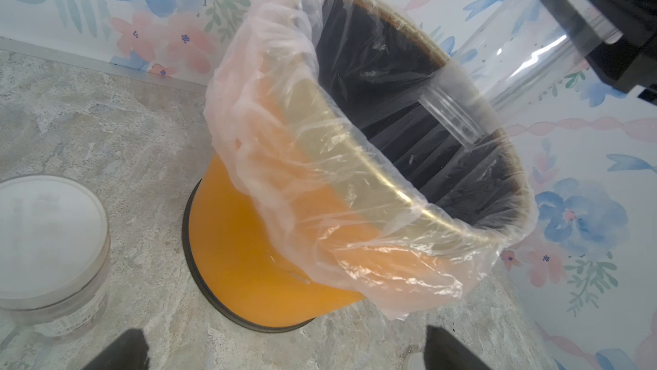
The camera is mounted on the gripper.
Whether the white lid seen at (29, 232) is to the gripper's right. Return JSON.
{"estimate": false}
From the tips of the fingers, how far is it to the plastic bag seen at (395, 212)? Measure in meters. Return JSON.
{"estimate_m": 0.078}
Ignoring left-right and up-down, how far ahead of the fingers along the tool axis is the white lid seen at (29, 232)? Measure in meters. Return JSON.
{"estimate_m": 0.056}
